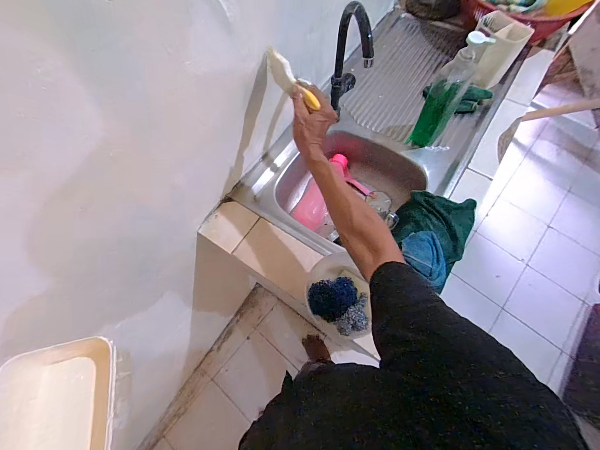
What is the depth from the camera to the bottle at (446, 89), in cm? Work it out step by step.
Edge pixels: (480, 31), (415, 146)
Actual size across the view: about 32.2 cm
Apparent size = sqrt((480 - 415)^2 + (146 - 31)^2) = 132 px
Focal length: about 270 px
Distance = focal length * actual size / apparent size = 270 * 32.2 / 132 = 65.9 cm
